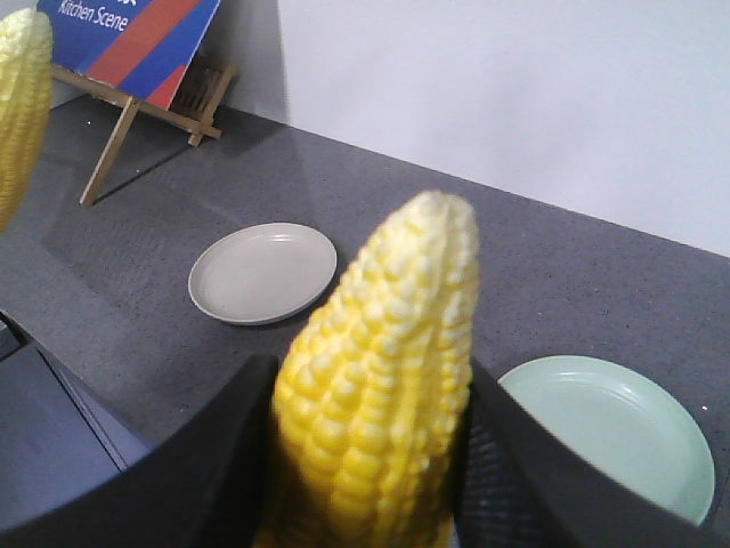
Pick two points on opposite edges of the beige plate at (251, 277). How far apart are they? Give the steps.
Physical size: about 20.7 cm
Edge pixels: (191, 298), (336, 250)
Apparent size = sqrt((336 - 191)^2 + (298 - 250)^2) = 153 px
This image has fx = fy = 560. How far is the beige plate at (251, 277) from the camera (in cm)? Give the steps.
Distance = focal length * physical size / apparent size = 560 * 20.7 / 153 = 75.8 cm
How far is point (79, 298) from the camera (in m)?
0.804
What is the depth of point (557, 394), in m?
0.588
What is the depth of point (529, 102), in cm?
79.8
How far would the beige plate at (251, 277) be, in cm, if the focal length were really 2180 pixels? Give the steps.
Distance = focal length * physical size / apparent size = 2180 * 20.7 / 153 = 294.9 cm
